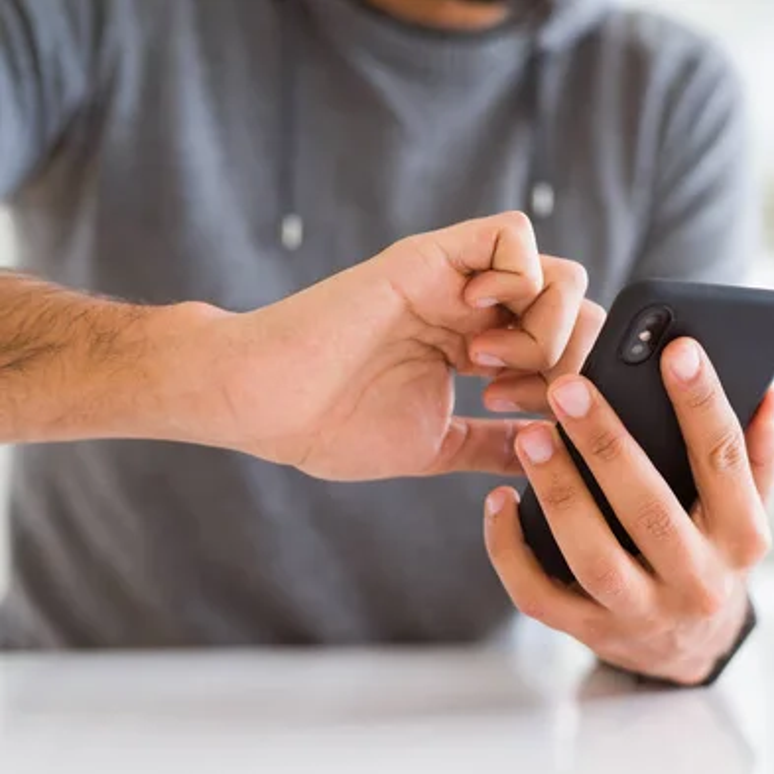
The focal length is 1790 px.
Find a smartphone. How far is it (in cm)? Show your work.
Pixel: (643, 390)
Opposite edges: (532, 548), (749, 288)
Size in pixels = √((749 − 532)² + (548 − 288)²) = 339 px
Physical size ≈ 14.0 cm
Depth = focal length × physical size ÷ size in pixels = 1790 × 14.0 ÷ 339 = 73.9 cm
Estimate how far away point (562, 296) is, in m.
0.749
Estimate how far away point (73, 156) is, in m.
1.005
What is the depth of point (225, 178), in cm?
101.7
